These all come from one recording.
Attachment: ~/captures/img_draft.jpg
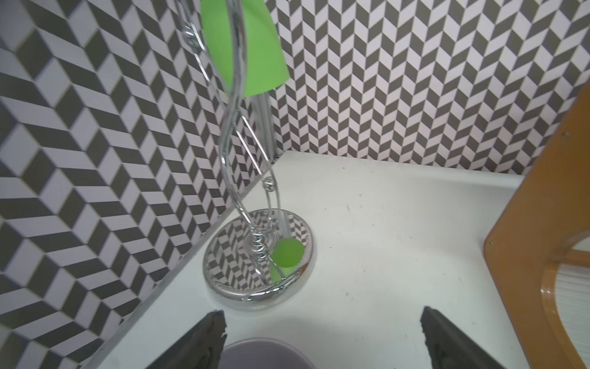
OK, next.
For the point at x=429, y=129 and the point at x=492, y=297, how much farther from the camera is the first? 0.209 meters more distance.
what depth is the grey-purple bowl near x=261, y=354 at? 0.164 meters.
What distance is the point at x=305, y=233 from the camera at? Somewhere near 0.306 meters.
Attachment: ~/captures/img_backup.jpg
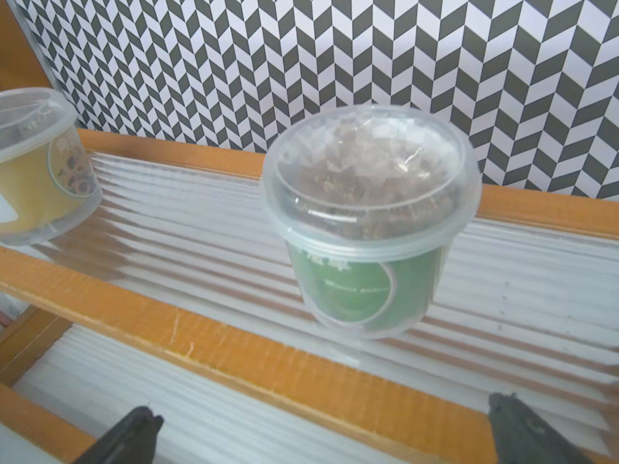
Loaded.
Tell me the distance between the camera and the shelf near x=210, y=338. 0.142 meters.
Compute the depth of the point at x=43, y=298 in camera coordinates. 0.160 meters.
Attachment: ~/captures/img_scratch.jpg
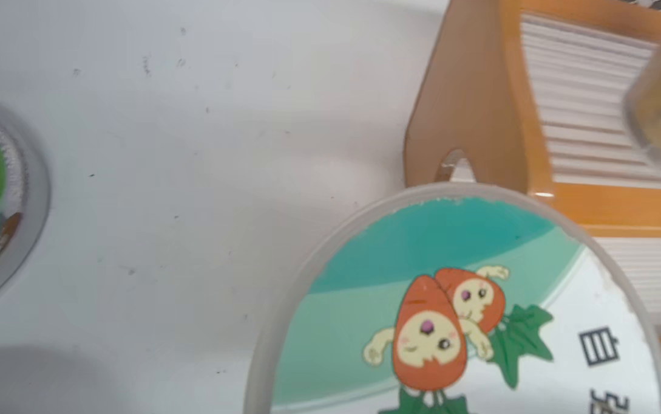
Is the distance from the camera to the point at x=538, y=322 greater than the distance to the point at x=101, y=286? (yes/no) no
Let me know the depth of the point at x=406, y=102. 0.370 meters, roughly.
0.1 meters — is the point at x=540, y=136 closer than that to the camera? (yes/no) no
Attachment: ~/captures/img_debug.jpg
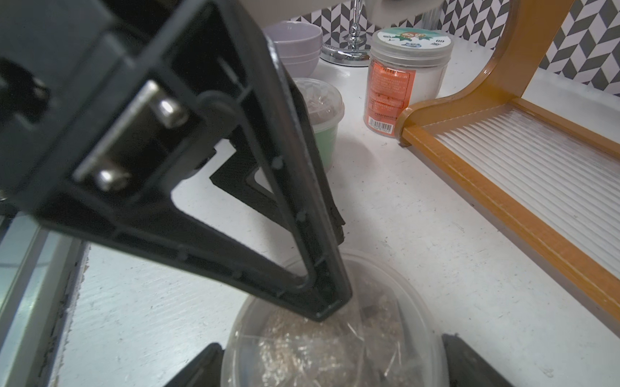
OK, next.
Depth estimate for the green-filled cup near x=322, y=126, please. The green-filled cup near x=322, y=126 sits about 0.203 meters away.
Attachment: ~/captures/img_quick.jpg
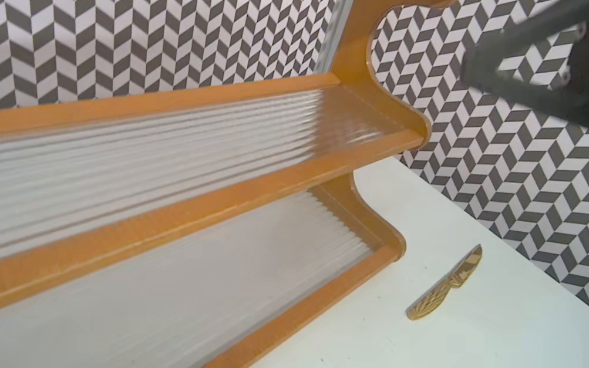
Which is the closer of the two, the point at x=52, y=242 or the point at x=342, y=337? That would be the point at x=52, y=242.
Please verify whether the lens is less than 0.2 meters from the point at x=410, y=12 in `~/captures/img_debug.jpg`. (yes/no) yes
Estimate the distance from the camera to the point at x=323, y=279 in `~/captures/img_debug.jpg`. It's 0.080 meters away.
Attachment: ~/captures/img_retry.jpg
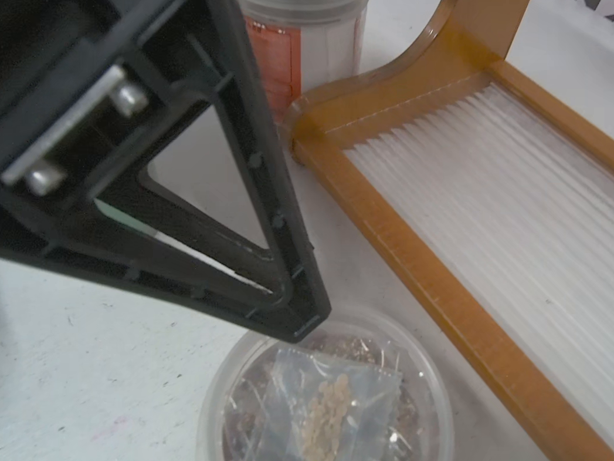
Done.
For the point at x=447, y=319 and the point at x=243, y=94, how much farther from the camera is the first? Around 0.088 meters deeper.
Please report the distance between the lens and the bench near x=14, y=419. Roughly 0.156 meters from the viewpoint.
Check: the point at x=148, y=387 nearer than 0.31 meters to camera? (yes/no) yes
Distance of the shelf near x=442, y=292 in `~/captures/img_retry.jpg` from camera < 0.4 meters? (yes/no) yes
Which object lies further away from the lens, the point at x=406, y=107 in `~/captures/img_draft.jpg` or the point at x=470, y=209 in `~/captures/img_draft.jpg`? The point at x=406, y=107 in `~/captures/img_draft.jpg` is the more distant one.
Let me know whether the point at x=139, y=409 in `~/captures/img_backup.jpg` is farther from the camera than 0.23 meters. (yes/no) no
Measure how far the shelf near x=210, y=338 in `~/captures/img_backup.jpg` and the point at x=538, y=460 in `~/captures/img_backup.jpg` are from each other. Approximately 0.109 meters.
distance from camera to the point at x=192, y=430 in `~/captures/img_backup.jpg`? Close to 0.261 meters.
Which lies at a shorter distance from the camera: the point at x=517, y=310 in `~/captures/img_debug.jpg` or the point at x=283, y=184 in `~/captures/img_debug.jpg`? The point at x=283, y=184 in `~/captures/img_debug.jpg` is in front.
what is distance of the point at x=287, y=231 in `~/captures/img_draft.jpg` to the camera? It's about 0.310 meters away.
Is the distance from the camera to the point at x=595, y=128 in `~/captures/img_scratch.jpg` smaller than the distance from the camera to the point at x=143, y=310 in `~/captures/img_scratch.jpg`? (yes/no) yes
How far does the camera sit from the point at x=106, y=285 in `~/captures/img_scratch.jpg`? It's roughly 0.289 meters from the lens.
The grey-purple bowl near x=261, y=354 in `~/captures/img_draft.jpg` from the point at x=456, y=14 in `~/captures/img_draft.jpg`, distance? My estimate is 0.510 meters.
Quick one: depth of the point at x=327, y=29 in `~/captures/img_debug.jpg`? Approximately 0.601 meters.
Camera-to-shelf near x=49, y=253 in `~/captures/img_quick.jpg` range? Somewhere near 0.184 meters.
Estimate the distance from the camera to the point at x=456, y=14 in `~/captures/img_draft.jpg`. 0.335 meters.
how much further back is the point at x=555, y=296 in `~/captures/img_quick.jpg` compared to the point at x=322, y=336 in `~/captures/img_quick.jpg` Looks like 0.173 meters.
